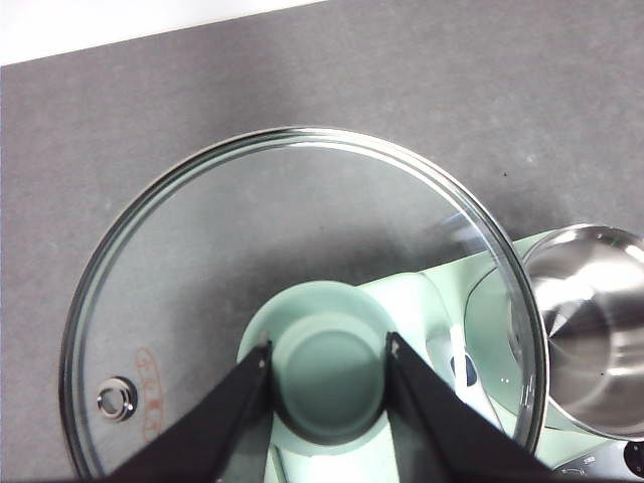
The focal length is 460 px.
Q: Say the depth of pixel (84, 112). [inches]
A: Approximately 20.1 in.
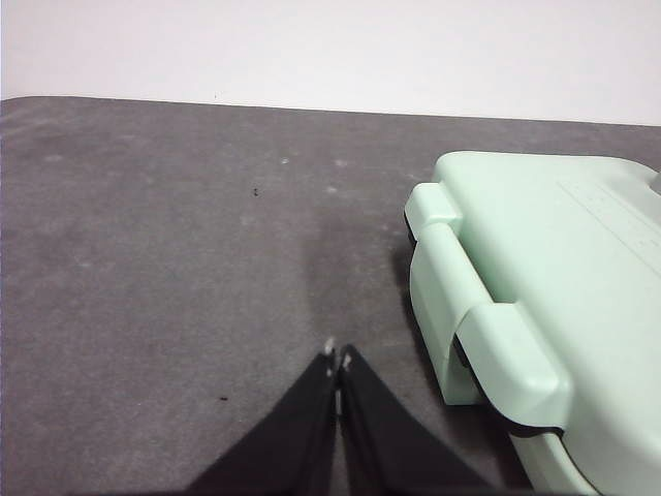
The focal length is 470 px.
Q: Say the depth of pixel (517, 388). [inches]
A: Approximately 7.0 in.
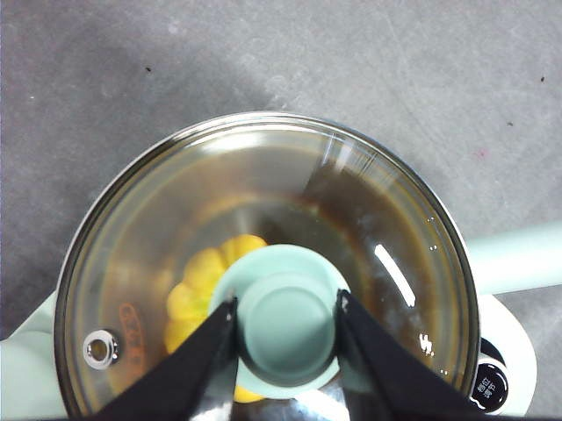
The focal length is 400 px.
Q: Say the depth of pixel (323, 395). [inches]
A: Approximately 5.9 in.
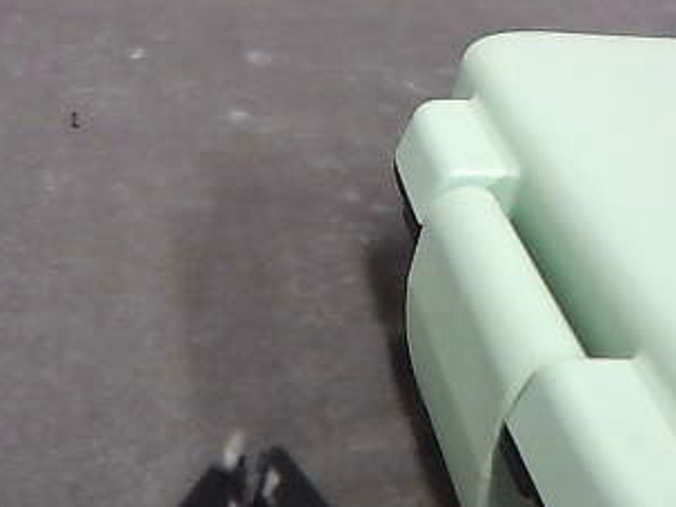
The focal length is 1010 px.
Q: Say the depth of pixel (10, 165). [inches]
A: Approximately 15.9 in.
